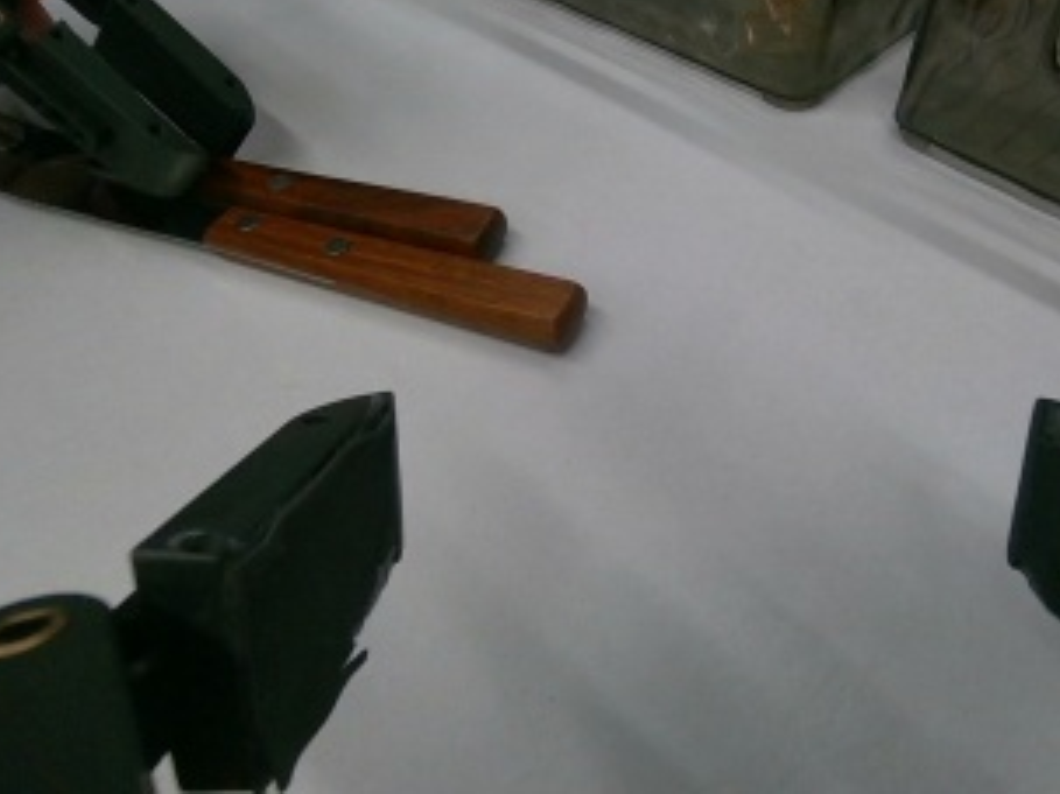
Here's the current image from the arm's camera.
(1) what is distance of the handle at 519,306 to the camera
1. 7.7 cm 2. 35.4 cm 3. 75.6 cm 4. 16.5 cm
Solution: 4. 16.5 cm
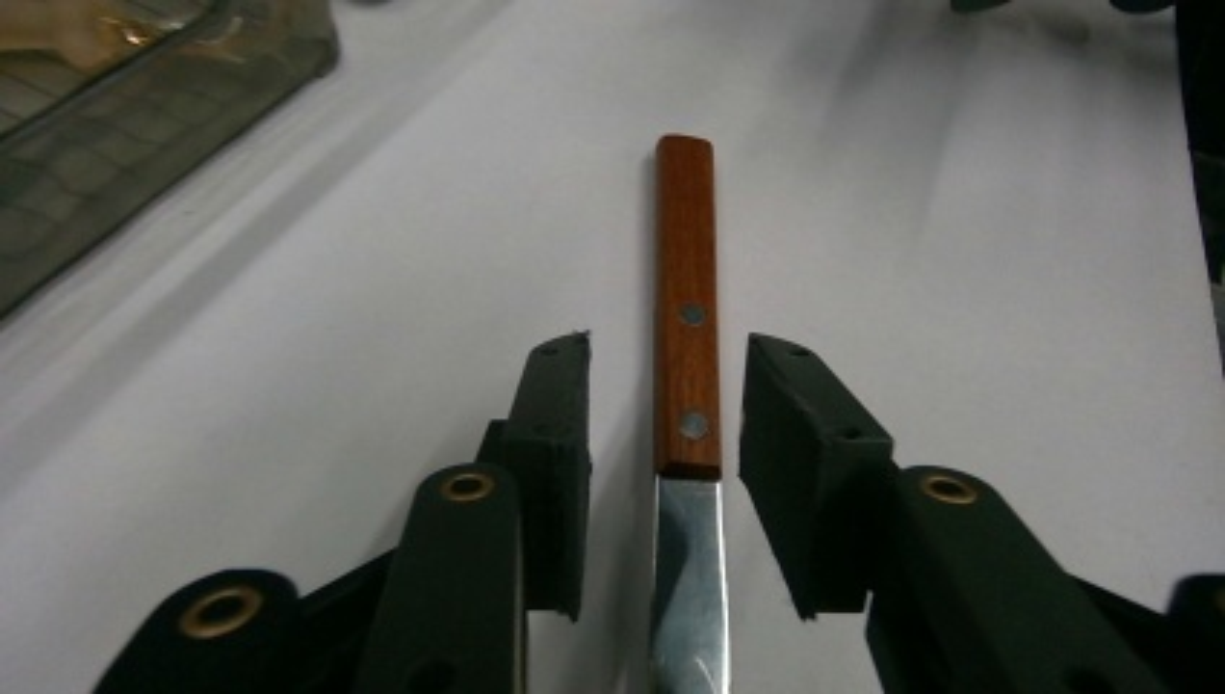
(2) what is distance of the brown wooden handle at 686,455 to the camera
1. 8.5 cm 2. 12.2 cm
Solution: 2. 12.2 cm
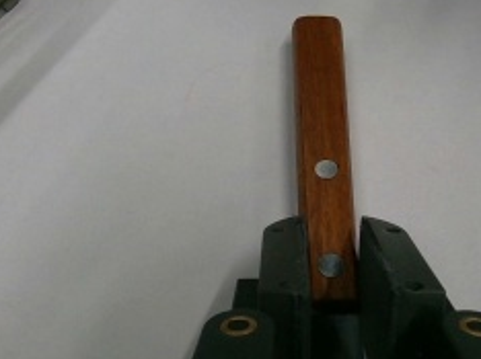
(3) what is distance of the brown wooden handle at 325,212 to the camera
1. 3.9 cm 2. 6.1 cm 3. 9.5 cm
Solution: 3. 9.5 cm
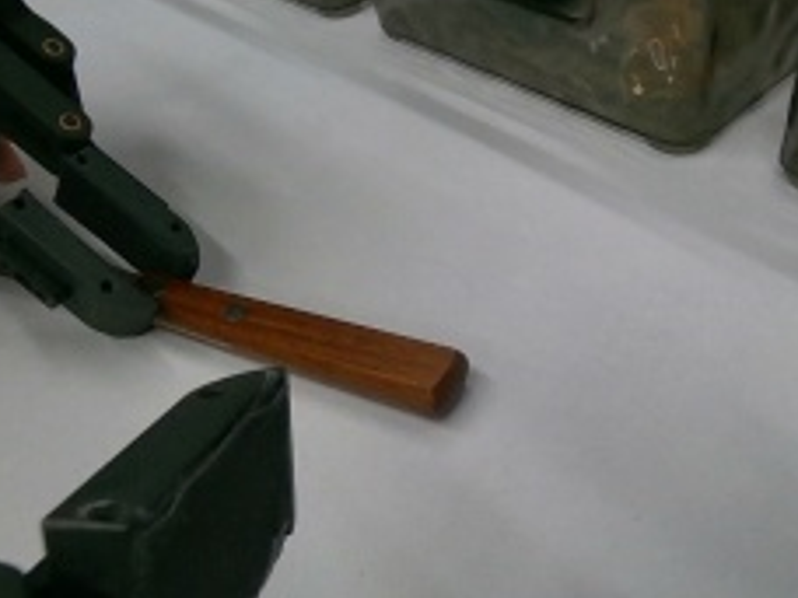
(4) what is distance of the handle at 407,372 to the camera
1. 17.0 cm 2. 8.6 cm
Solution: 1. 17.0 cm
